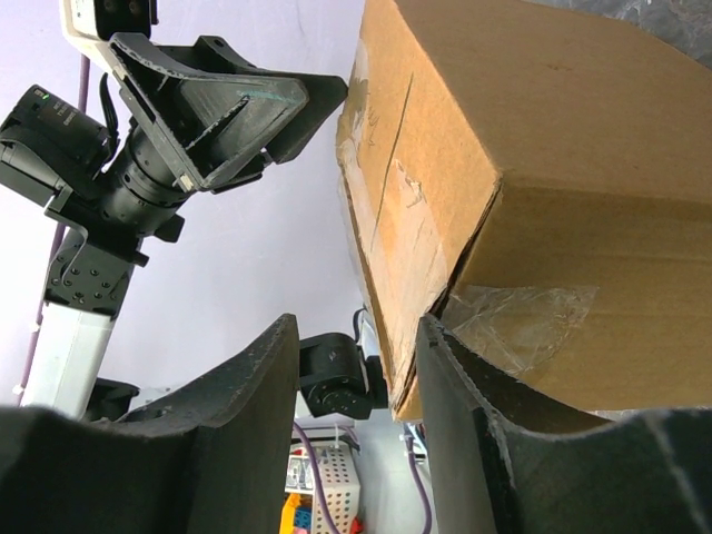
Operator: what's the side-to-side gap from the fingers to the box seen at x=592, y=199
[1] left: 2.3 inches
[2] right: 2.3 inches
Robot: [2] right: 2.3 inches
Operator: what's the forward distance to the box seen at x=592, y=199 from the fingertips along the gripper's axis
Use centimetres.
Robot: 0.7 centimetres.
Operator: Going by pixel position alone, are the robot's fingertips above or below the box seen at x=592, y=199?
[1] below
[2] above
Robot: [1] below
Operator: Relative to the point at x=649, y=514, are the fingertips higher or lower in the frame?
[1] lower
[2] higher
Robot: [2] higher
